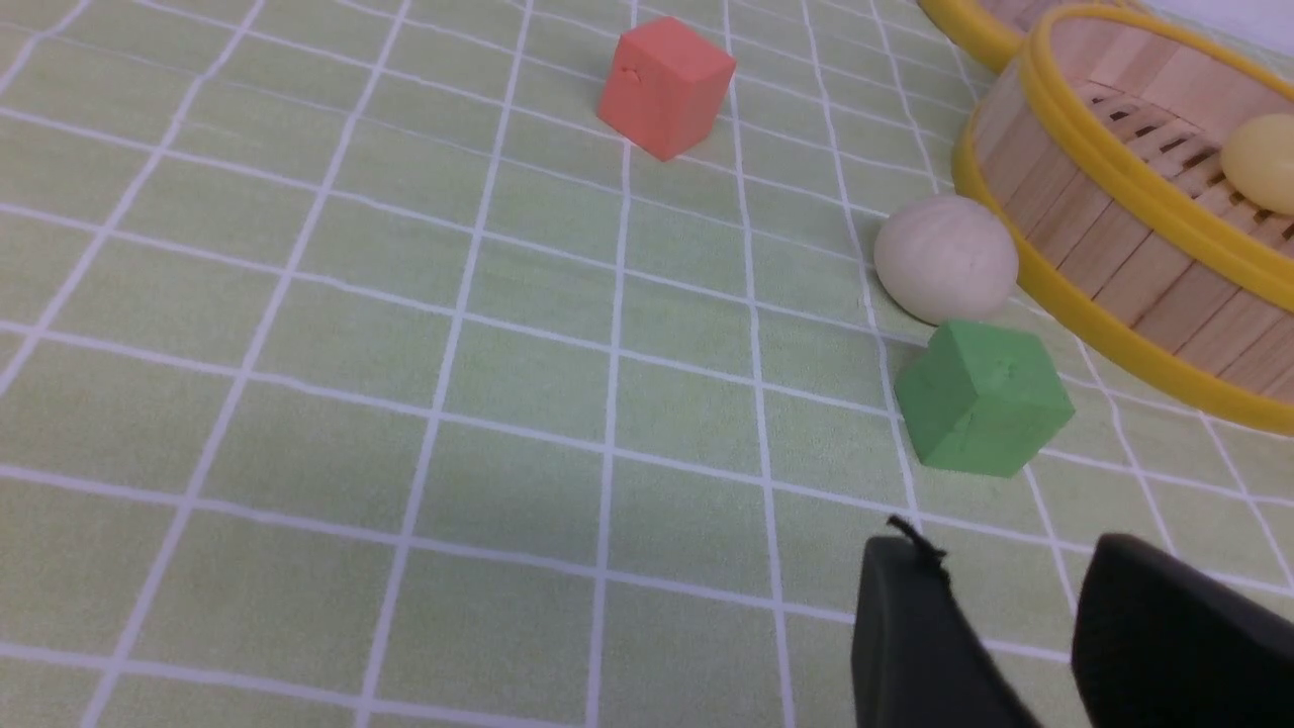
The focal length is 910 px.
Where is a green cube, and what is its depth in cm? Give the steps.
Pixel: (986, 405)
Edge pixels: (920, 458), (1038, 339)
Size in pixels = sqrt((1038 - 920)^2 + (458 - 339)^2) = 168 px
True size ≈ 5.4 cm
Distance from the camera = focal length * true size / size in pixels = 910 * 5.4 / 168 = 29.2 cm
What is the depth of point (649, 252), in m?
0.319
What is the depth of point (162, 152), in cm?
27.3
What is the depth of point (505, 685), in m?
0.204
